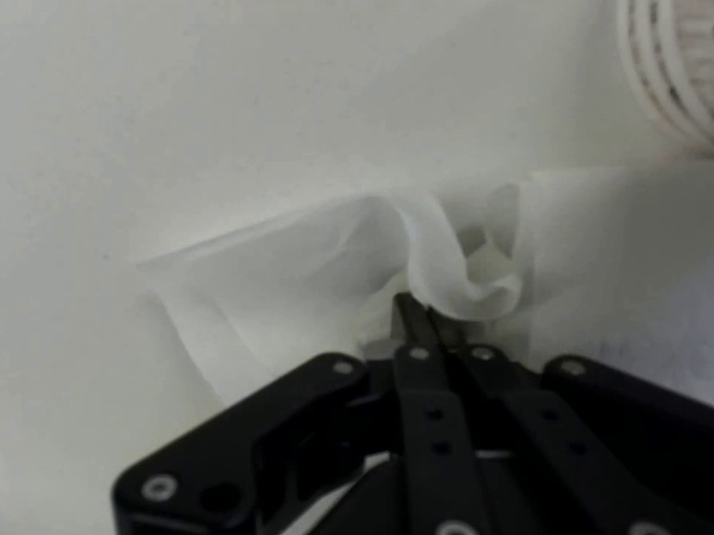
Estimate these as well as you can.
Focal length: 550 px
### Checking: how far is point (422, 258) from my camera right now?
16.2 centimetres.

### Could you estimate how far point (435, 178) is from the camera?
16.3 centimetres.

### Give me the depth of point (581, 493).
7.9 centimetres.

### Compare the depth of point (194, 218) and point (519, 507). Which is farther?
Point (194, 218).

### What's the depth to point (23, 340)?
16.9 centimetres.

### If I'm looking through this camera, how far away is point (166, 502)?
8.0 centimetres.

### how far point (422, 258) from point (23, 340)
12.9 centimetres.

